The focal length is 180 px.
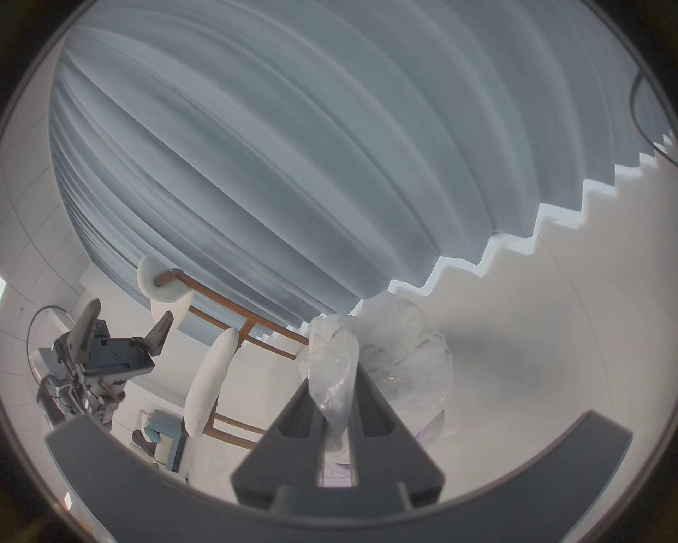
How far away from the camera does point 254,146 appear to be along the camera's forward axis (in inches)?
16.00

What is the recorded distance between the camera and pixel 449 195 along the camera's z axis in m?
0.350

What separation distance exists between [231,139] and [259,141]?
122 mm

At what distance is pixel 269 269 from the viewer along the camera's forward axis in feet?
2.102

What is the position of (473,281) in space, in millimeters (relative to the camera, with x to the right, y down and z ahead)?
(415, 28, 484)

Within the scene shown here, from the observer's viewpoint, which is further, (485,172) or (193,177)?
(193,177)

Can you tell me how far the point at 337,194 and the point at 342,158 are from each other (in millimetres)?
91

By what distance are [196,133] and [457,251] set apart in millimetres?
847

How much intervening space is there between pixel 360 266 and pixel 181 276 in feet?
1.893

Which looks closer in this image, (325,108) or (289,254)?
(325,108)

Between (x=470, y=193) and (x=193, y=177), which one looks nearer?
(x=470, y=193)

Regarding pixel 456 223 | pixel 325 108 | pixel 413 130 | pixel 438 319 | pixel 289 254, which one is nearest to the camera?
pixel 413 130

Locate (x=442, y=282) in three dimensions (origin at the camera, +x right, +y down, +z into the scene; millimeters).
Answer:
(350, 34, 561)

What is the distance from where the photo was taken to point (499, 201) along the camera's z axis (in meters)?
0.366

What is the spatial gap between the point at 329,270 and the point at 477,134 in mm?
519

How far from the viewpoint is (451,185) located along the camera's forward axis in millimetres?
339

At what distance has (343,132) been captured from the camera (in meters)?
0.368

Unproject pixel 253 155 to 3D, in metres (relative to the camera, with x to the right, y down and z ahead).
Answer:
(-0.242, -0.331, 0.432)

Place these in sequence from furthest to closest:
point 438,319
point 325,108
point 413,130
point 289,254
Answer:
1. point 289,254
2. point 438,319
3. point 325,108
4. point 413,130

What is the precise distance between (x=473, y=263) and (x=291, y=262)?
61.4 cm

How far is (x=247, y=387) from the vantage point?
42.79 inches

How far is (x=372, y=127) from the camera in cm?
30.7

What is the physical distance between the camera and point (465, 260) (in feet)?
1.664
